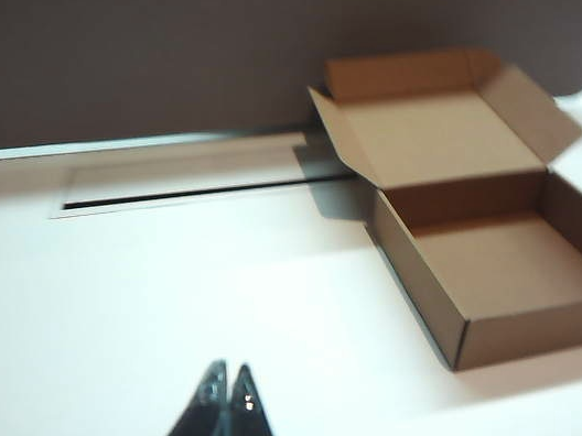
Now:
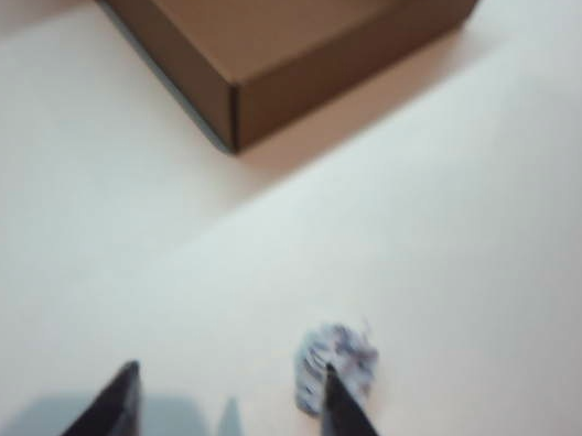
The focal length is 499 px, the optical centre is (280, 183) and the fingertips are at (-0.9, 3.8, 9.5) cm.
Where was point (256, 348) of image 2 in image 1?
out of view
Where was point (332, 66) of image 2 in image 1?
[537, 330]
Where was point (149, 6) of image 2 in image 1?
[418, 258]
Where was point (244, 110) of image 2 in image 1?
[468, 341]
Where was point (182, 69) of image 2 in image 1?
[429, 303]
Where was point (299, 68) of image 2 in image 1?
[513, 323]
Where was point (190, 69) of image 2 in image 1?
[435, 304]
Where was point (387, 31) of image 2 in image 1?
out of view
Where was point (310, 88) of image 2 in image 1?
[518, 341]
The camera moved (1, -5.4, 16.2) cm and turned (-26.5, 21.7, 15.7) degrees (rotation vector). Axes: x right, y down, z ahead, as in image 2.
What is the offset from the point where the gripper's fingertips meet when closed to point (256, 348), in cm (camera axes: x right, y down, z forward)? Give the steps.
In image 1: out of view, so can't triangulate
Depth ~ 23.8 cm
Right of the camera = (x - centre x) * depth / focal length = (256 - 280) * 23.8 / 499 = -1.1 cm
Down from the camera = (y - centre y) * depth / focal length = (348 - 183) * 23.8 / 499 = 7.9 cm
Offset = (right, down, depth) - fingertips = (-1.1, 7.9, 23.8) - (-0.9, 3.8, 9.5) = (-0.2, 4.1, 14.3) cm
Between the fingers? no
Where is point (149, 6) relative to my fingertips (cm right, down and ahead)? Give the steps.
In image 1: (418, 258)
Lens distortion: small
Without the rotation = (418, 258) rotated by (26.5, -21.7, -15.7) degrees = (209, 8)
Parallax in x = 209 - 149 = 60 px
Pixels from centre = 209 - 280 = -71 px
Depth = (focal length * move right - pixels from centre * move ahead) / parallax = (499 * 1 - (-71) * 16.2) / 60 = (499 - (-1150.2)) / 60 = 1649.2 / 60 = 27.5 cm
Right of the camera = (x - centre x) * depth / focal length = (149 - 280) * 27.5 / 499 = -7.2 cm
Down from the camera = (y - centre y) * depth / focal length = (6 - 183) * 27.5 / 499 = -9.8 cm
Offset = (right, down, depth) - fingertips = (-7.2, -9.8, 27.5) - (-0.9, 3.8, 9.5) = (-6.3, -13.6, 18.0) cm
Between the fingers? no
